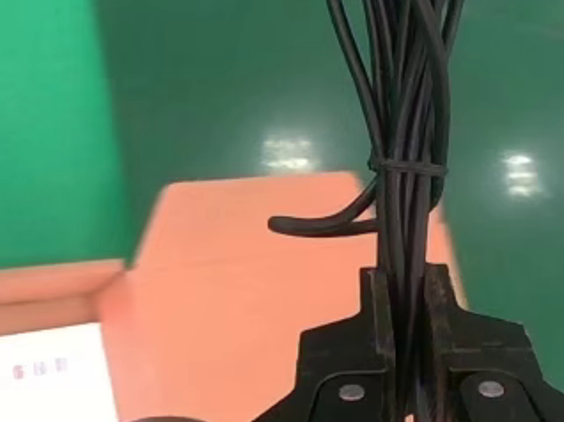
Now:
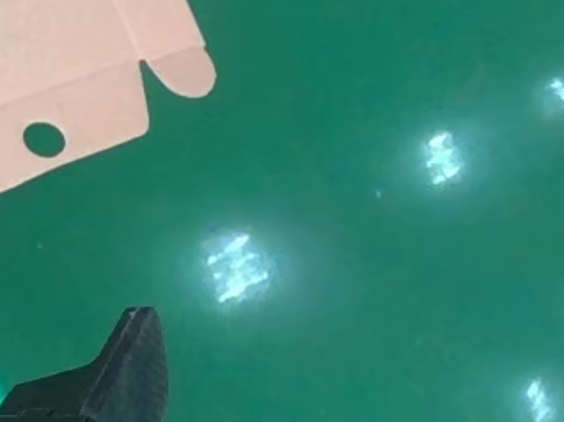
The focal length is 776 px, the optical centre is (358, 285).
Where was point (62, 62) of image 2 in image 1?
out of view
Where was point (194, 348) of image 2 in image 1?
out of view
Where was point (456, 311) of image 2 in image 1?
out of view
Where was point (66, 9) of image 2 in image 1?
out of view
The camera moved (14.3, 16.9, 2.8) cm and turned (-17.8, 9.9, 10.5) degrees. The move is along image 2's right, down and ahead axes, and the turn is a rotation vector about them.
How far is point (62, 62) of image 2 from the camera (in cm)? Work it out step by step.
Same point in image 1: out of view, so can't triangulate
Depth ≈ 47.3 cm
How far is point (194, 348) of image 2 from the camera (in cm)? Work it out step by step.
Same point in image 1: out of view, so can't triangulate
Depth ≈ 51.6 cm
